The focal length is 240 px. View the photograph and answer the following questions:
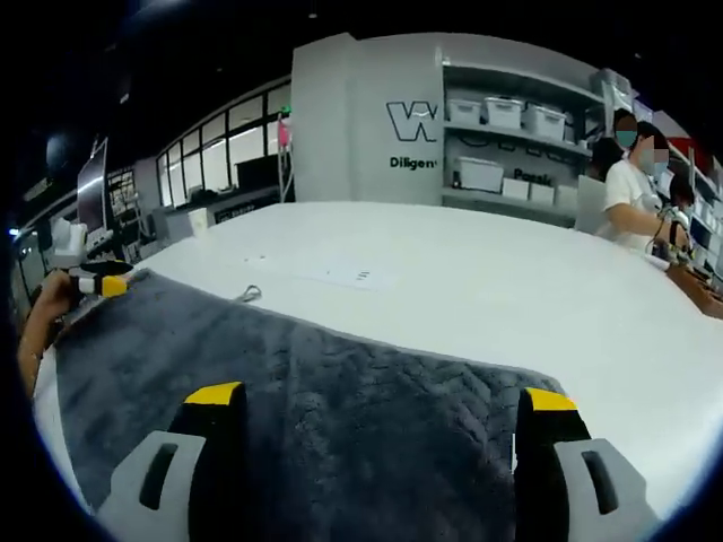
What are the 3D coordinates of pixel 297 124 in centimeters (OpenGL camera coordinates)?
(-86.6, 179.8, -220.8)

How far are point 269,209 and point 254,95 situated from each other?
3.662 metres

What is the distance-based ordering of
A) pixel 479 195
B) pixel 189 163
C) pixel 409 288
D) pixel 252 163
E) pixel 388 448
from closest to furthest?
pixel 388 448
pixel 409 288
pixel 479 195
pixel 252 163
pixel 189 163

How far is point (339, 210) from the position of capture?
77.0 cm

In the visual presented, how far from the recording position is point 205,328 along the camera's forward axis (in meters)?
0.212

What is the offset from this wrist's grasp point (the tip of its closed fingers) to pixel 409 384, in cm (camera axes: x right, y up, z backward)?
(1.5, -1.8, -3.1)

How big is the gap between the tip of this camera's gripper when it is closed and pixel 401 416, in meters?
0.033

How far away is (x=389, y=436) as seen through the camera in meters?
0.122

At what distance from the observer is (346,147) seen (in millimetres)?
2235

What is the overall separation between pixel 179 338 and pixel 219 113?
16.719ft

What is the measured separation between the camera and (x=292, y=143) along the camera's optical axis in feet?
7.496

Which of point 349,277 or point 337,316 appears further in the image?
point 349,277

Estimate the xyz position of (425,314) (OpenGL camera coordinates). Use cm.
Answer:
(5.5, -3.5, -24.8)

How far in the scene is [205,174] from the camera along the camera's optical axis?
3.685 metres

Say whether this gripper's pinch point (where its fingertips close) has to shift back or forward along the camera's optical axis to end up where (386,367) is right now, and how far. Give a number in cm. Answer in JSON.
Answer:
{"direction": "forward", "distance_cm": 4.7}

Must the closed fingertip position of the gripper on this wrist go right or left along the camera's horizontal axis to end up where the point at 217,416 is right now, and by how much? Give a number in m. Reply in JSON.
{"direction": "left", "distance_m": 0.073}

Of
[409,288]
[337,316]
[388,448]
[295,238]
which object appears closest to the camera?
[388,448]

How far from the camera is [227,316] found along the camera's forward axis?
232 millimetres

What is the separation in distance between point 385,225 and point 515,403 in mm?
503

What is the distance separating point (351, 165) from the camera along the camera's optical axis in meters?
2.348

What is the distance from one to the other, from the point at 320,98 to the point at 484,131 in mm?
1782

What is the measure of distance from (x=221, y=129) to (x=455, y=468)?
515.3 centimetres

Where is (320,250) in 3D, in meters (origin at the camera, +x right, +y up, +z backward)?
(-0.097, 0.058, -0.430)

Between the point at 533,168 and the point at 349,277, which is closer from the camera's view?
the point at 349,277

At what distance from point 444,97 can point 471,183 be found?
100.1cm

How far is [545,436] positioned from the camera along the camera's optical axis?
0.187ft

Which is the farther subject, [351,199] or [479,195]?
[351,199]
